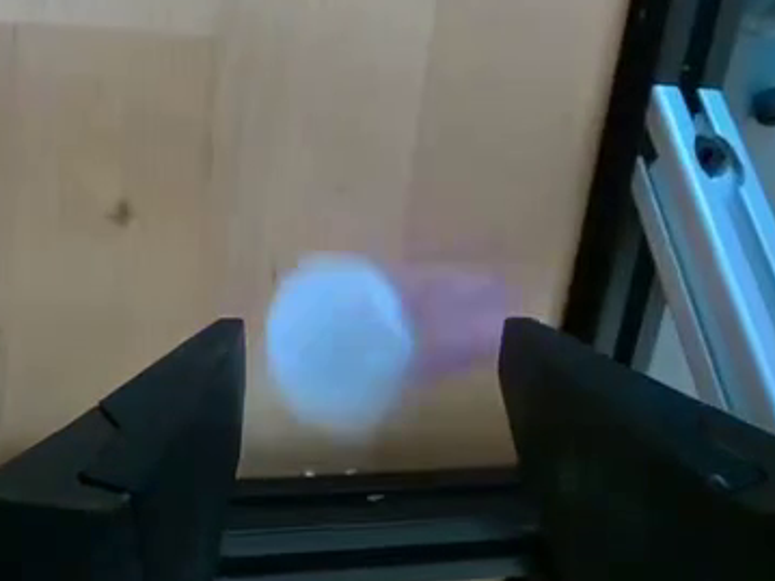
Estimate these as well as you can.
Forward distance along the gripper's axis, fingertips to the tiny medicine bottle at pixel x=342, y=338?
About 6.0 centimetres
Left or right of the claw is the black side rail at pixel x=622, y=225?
Right
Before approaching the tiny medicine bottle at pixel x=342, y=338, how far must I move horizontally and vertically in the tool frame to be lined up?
Left 0.1 centimetres / down 3.0 centimetres
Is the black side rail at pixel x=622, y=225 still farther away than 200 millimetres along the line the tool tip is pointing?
No
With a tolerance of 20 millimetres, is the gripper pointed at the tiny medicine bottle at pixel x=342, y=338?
No
